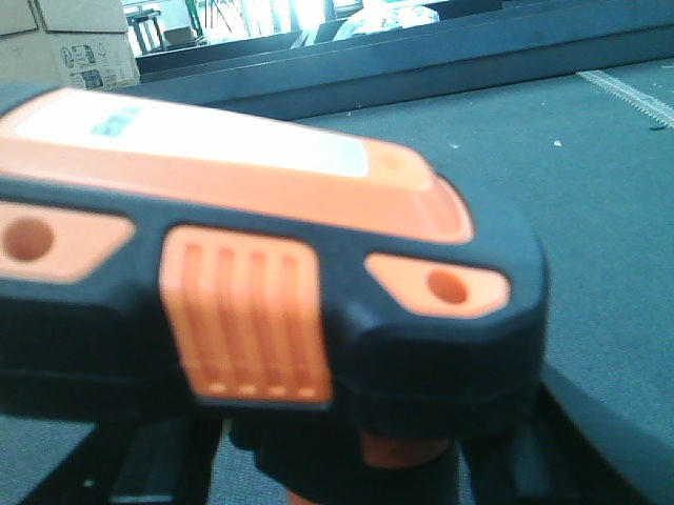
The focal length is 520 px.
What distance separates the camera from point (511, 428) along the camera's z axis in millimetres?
80

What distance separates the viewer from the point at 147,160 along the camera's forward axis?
0.07 metres

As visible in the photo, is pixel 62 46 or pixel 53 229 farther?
pixel 62 46

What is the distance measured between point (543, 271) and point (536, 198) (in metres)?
0.37

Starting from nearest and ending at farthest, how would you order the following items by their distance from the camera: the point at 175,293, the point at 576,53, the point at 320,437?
the point at 175,293 < the point at 320,437 < the point at 576,53

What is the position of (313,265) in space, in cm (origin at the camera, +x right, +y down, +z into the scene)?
(-0.3, 0.4, 6.7)

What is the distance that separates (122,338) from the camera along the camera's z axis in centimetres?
6.1

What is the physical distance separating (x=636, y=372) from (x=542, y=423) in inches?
7.93

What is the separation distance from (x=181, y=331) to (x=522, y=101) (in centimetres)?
62.1

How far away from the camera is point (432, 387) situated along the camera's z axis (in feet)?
0.21

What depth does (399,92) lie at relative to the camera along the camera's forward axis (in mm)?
687

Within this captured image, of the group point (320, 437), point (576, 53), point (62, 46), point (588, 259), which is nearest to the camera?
point (320, 437)

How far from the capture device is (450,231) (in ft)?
0.24

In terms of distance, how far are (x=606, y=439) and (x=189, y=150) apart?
0.07 metres

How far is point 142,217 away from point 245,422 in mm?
32

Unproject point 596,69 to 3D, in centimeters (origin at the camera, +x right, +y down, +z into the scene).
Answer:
(32.8, -20.9, 66.2)

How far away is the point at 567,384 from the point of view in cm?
8.6

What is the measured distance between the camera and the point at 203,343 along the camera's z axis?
64 millimetres

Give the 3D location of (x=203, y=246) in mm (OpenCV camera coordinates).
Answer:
(-16, 1, 66)

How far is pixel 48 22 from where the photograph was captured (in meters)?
0.70

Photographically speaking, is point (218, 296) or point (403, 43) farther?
point (403, 43)

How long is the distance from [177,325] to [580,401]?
0.200 feet
